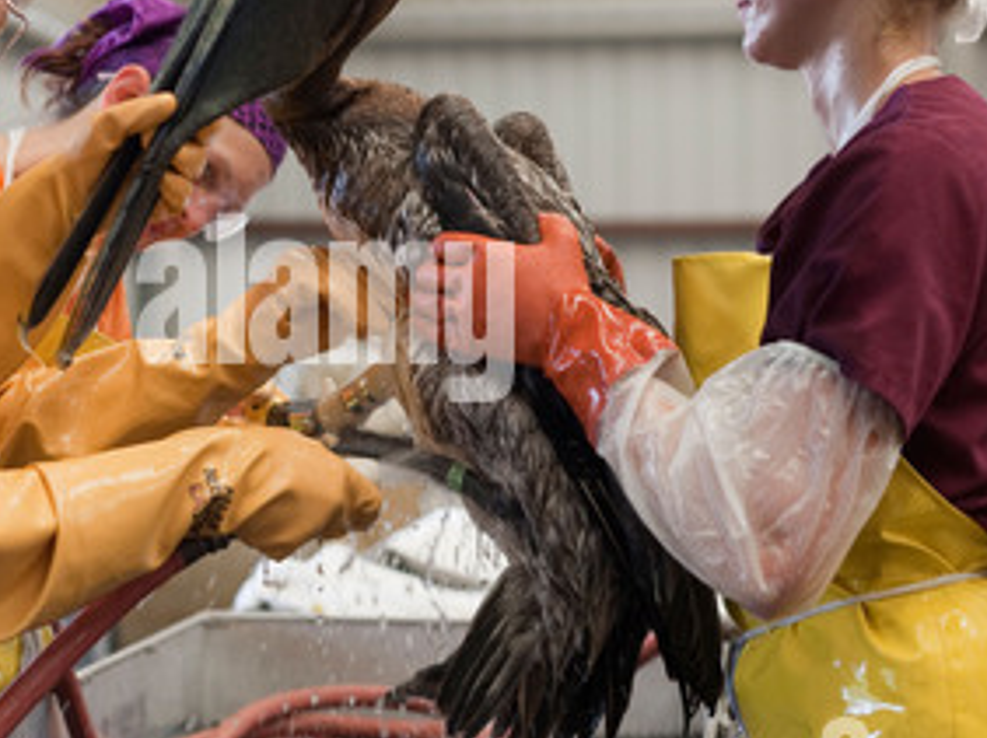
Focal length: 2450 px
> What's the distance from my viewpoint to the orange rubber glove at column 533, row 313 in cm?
217 cm
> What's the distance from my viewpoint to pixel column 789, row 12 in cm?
220 cm
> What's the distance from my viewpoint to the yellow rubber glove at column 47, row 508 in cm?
211 cm
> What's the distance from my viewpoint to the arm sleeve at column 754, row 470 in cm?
200 cm
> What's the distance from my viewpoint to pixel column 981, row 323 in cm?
203 cm
